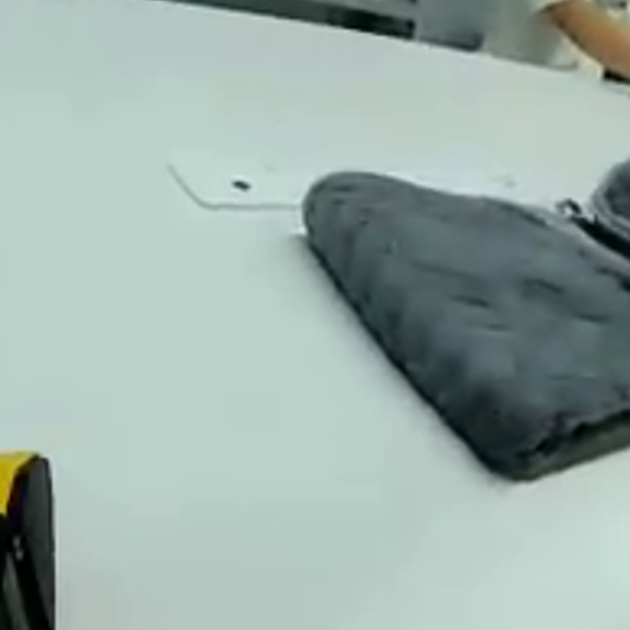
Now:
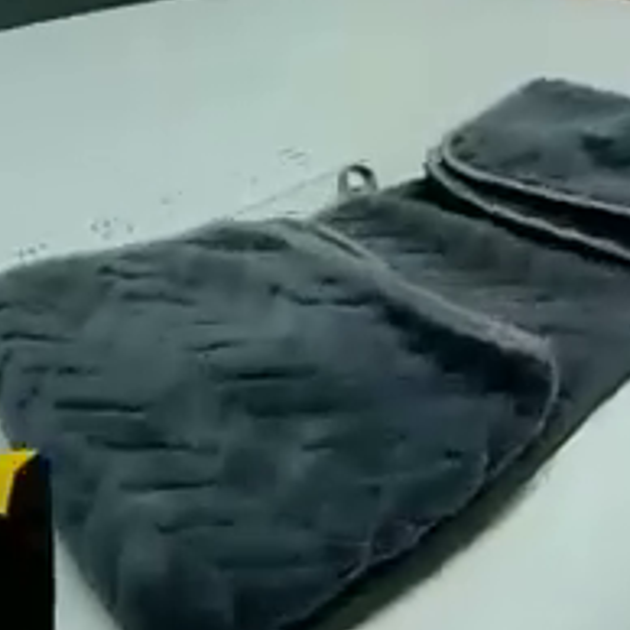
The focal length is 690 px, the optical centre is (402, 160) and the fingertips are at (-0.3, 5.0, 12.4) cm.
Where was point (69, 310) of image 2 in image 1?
[398, 209]
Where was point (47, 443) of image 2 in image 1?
[391, 289]
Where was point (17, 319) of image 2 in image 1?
[365, 202]
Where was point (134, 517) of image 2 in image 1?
[478, 343]
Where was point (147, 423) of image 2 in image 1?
[476, 288]
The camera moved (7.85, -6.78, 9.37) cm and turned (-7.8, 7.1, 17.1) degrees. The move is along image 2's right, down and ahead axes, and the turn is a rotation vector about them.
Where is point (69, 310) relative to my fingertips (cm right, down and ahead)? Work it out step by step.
In image 1: (398, 209)
Lens distortion: too large to triangulate
Estimated depth: about 21.9 cm
Right of the camera: about -11.8 cm
Down from the camera: about 5.3 cm
Offset = (right, down, depth) - fingertips = (-11.8, 5.3, 21.9) - (-0.3, 5.0, 12.4) = (-11.5, 0.3, 9.5) cm
Would closing now pinch that exact spot? no
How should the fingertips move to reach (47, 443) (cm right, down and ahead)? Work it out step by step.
In image 1: (391, 289)
Lens distortion: too large to triangulate
Estimated depth: about 17.0 cm
Right of the camera: about -10.4 cm
Down from the camera: about 8.3 cm
Offset = (right, down, depth) - fingertips = (-10.4, 8.3, 17.0) - (-0.3, 5.0, 12.4) = (-10.1, 3.3, 4.6) cm
Would closing now pinch that exact spot? no
